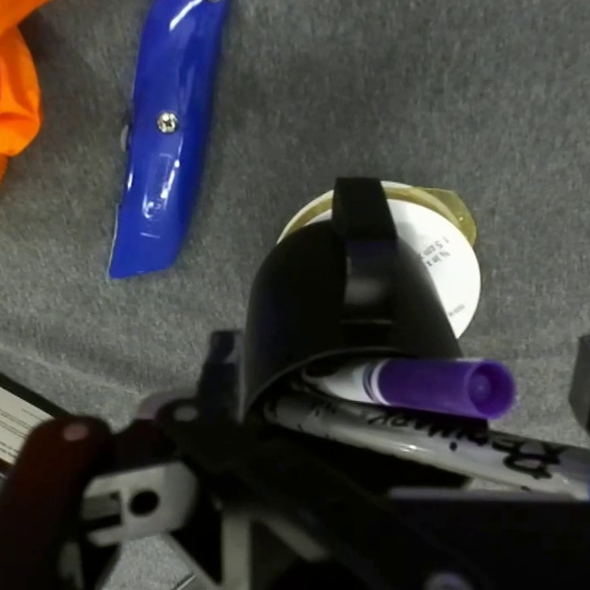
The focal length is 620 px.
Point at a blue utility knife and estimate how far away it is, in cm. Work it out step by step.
Location: (188, 11)
Opposite edges: (128, 124), (208, 136)
Size in pixels = √((208 − 128)² + (136 − 124)²) = 81 px
Real size ≈ 3.3 cm
Depth = focal length × real size ÷ size in pixels = 620 × 3.3 ÷ 81 = 25.3 cm
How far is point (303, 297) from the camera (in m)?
0.21
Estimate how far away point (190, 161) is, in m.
0.27
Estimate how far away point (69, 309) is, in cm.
32.4
